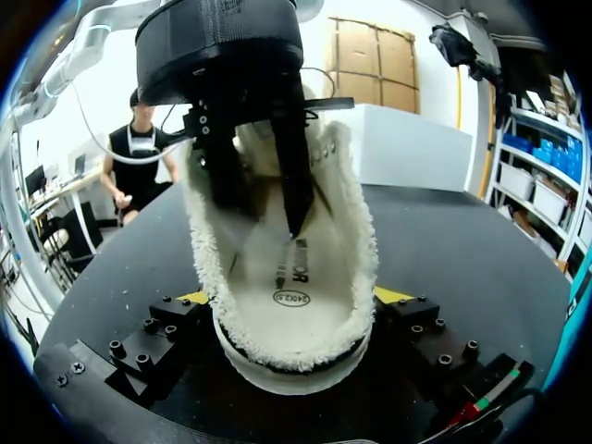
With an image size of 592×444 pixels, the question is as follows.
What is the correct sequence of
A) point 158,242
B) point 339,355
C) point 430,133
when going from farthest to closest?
point 430,133, point 158,242, point 339,355

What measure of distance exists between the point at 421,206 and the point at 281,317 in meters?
0.270

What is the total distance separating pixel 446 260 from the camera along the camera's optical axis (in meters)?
0.142

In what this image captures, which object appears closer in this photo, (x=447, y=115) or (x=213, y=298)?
(x=213, y=298)

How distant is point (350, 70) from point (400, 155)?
125.9 centimetres

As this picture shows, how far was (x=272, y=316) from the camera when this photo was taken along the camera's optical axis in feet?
0.254

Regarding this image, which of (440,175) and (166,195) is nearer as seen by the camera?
(166,195)

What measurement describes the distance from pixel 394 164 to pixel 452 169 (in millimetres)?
161

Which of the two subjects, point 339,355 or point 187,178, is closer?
point 339,355

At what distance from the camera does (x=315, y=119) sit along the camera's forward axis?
121mm

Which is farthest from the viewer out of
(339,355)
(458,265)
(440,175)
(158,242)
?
(440,175)

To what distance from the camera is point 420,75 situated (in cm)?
106.6

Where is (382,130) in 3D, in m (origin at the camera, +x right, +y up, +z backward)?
(0.148, 0.151, -0.286)

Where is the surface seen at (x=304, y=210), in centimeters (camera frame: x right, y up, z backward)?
(0.7, 0.7, -14.2)

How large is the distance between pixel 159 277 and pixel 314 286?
12.2 cm

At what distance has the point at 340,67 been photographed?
1076mm

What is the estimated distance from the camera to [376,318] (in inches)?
3.18

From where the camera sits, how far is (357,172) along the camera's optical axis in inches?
13.12

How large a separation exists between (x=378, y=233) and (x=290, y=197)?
0.107 meters

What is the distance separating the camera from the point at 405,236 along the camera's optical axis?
18.2 cm

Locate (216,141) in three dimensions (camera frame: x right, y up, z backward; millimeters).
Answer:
(-50, 49, -111)

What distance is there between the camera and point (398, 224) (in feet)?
0.670

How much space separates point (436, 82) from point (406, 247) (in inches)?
67.07
